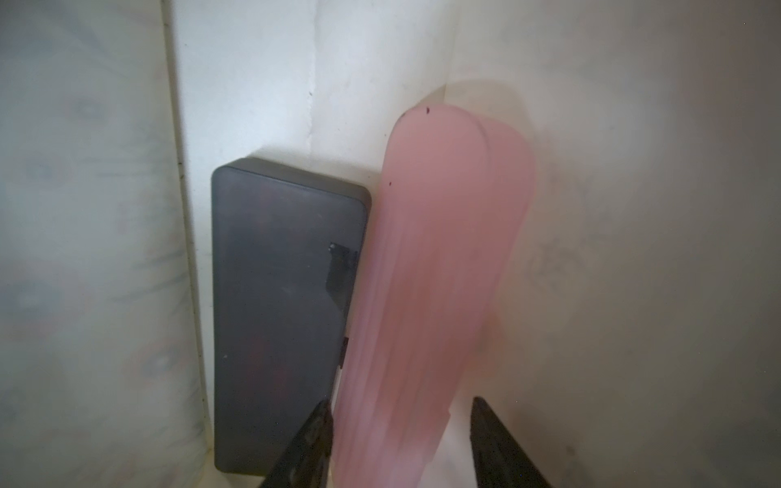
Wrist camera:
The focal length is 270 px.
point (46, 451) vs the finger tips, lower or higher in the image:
lower
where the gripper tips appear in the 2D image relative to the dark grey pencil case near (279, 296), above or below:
below
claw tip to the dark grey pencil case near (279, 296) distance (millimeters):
68
